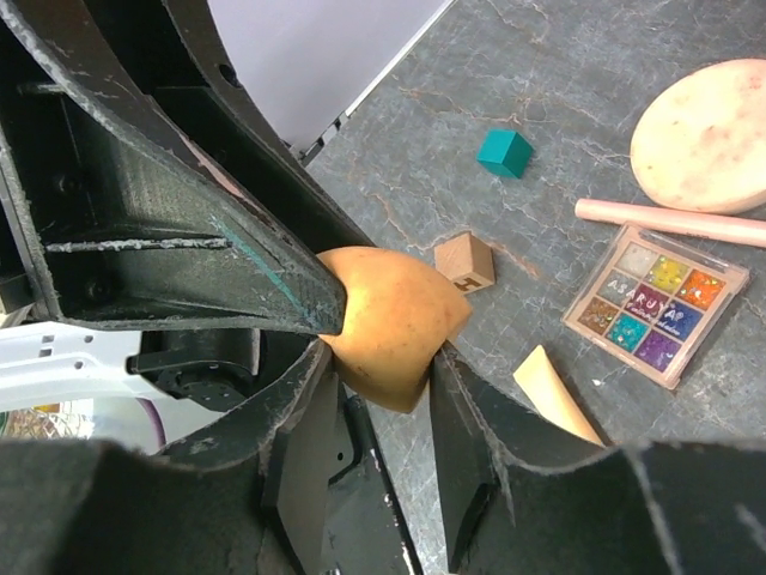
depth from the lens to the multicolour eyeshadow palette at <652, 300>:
11.1 inches
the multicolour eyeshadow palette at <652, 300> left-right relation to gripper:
right
